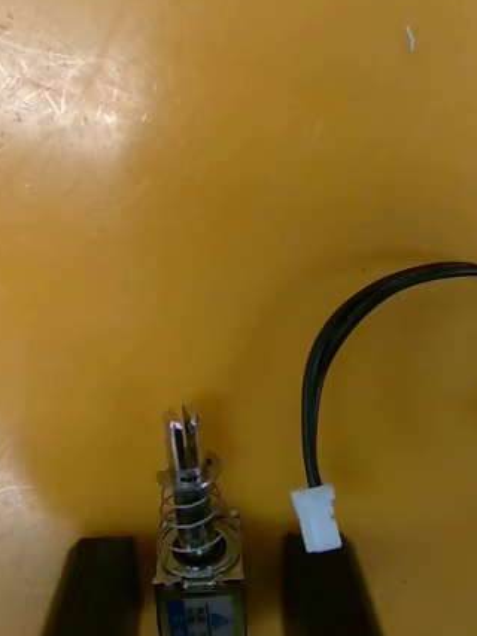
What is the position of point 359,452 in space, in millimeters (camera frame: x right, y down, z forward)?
(20, 22, 98)

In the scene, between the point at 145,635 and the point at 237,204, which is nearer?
the point at 237,204

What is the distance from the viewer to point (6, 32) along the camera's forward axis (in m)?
0.077

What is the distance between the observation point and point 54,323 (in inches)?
3.54

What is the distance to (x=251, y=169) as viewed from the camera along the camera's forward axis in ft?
0.275

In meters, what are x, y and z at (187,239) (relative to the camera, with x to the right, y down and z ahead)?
(-0.008, -0.012, 0.087)

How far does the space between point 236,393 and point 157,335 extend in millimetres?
16

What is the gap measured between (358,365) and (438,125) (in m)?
0.038

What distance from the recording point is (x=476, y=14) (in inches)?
3.09

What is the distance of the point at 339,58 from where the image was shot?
3.13 inches

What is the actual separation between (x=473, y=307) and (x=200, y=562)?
0.058 meters

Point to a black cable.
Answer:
[361,306]

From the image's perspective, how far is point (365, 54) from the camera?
0.080m

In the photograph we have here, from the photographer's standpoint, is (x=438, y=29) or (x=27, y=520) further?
(x=27, y=520)

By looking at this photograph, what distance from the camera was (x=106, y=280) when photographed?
88 mm

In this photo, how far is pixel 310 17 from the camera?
78mm

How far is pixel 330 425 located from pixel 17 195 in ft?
0.198
